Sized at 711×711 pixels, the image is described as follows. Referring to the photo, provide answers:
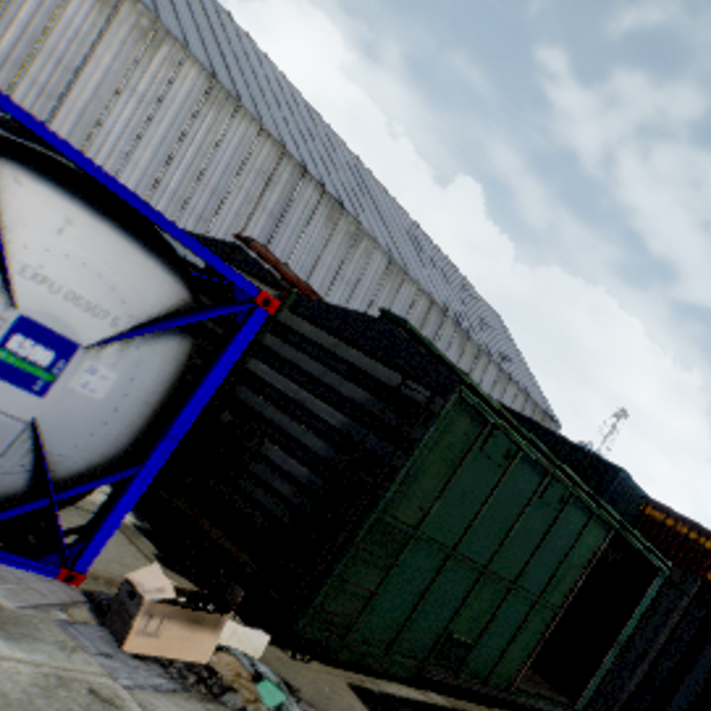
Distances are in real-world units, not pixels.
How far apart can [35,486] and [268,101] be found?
39378 mm

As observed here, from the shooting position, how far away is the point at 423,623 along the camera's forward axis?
10391mm

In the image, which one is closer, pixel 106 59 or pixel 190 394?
pixel 190 394

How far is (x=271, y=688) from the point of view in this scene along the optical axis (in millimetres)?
7887

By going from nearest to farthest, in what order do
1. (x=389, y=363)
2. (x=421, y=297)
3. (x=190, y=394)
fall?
1. (x=190, y=394)
2. (x=389, y=363)
3. (x=421, y=297)

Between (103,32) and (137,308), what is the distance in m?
30.2

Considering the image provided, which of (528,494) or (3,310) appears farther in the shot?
(528,494)

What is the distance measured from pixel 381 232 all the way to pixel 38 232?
42.1 m

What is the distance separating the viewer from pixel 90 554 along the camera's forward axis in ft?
25.4

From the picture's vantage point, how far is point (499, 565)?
36.1 feet

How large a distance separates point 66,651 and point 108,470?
184 centimetres

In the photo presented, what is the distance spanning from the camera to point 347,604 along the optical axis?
938cm

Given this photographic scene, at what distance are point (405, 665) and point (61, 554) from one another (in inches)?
185

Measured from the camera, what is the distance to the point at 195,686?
6983 millimetres

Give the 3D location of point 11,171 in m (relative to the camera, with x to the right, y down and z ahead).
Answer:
(-2.24, -1.19, 6.63)

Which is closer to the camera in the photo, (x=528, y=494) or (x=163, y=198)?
(x=528, y=494)

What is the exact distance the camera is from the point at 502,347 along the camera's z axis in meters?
61.5

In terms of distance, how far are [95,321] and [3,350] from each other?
0.67m

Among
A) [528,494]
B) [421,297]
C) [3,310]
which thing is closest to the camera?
[3,310]

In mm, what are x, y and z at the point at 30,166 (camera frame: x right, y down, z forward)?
(-2151, -1246, 6708)

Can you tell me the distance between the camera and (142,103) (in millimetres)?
36198

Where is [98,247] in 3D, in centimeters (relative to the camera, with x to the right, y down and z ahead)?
(-183, -75, 706)

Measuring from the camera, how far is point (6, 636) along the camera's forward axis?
6.11 metres
